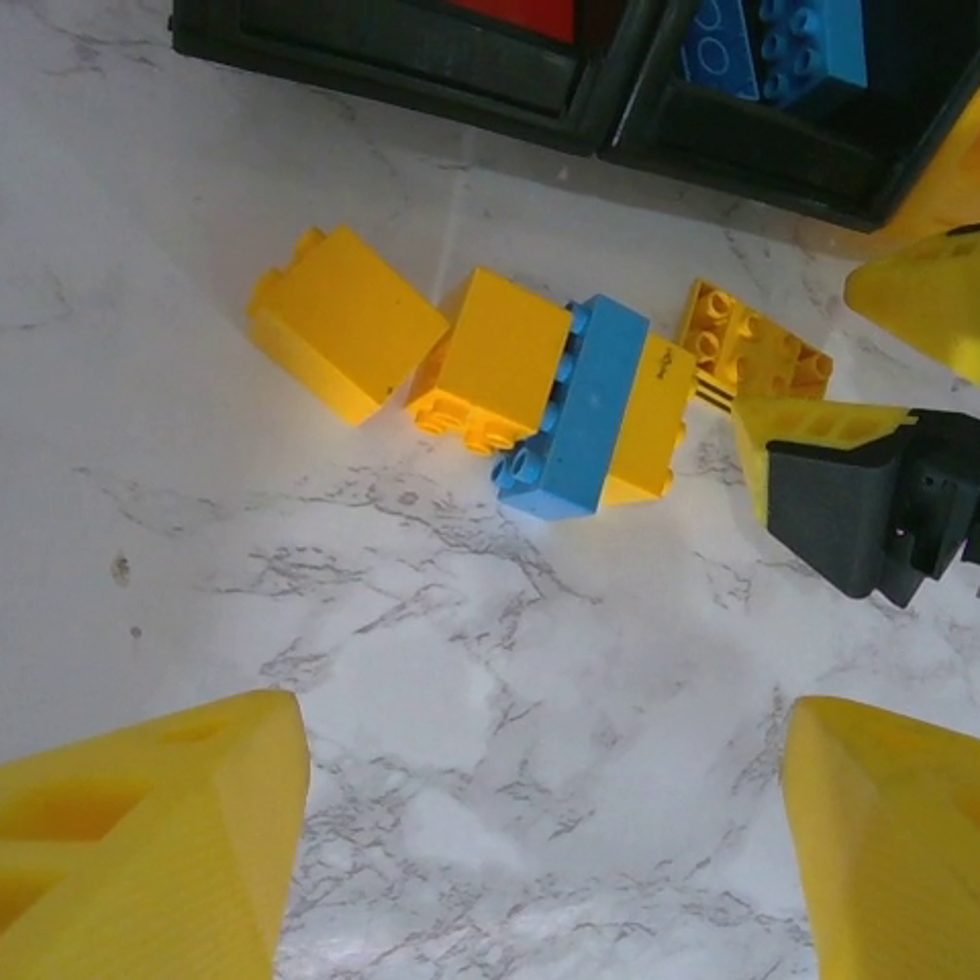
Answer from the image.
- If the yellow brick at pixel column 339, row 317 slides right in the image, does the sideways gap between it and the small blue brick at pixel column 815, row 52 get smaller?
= yes
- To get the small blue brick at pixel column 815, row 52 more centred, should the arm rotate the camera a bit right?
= yes
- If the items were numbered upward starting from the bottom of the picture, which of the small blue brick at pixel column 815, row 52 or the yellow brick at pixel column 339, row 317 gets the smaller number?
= the yellow brick
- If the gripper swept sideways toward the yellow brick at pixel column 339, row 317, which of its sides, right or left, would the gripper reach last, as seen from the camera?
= left
